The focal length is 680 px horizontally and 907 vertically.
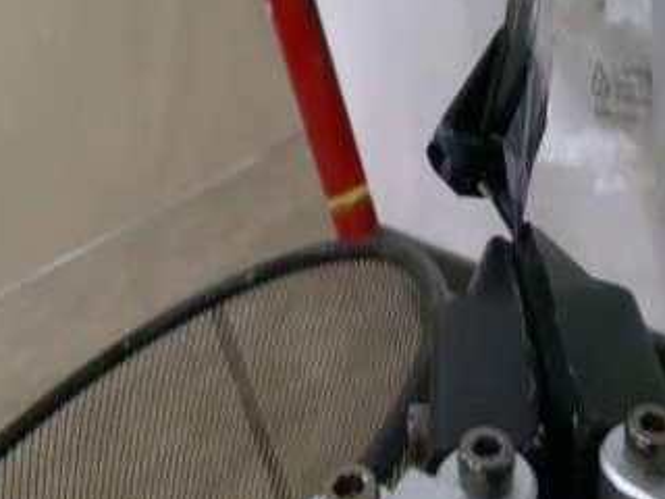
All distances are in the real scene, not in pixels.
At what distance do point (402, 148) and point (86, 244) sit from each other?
148.2cm

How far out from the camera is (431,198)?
900mm

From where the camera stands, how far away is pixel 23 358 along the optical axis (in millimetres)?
1569

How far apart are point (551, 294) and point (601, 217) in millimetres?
501

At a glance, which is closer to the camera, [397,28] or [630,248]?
[630,248]

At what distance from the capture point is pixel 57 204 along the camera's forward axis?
6.963 feet

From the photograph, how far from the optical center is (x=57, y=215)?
83.63 inches

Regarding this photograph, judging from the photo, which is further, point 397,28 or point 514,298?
point 397,28

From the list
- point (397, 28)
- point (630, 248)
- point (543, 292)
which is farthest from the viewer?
point (397, 28)

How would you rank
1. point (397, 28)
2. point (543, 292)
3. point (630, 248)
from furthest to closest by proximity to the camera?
point (397, 28) → point (630, 248) → point (543, 292)

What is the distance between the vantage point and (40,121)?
2.089m

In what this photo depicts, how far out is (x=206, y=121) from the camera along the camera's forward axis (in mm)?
2229

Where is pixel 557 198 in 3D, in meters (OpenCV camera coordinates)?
(0.219, -0.037, 0.628)

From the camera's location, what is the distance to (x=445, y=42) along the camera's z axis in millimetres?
733

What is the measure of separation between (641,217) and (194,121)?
1.845 m

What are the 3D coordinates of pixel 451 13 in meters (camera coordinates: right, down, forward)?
(0.127, -0.187, 0.704)

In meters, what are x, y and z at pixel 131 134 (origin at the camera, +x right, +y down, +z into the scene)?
(-0.593, -0.260, 2.167)

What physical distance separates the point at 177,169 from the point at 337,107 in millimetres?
1174

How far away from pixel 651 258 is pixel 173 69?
186.0 cm

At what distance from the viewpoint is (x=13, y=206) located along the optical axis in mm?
2091

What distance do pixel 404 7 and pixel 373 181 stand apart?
12.89 inches

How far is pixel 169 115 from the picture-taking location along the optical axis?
2.196 m
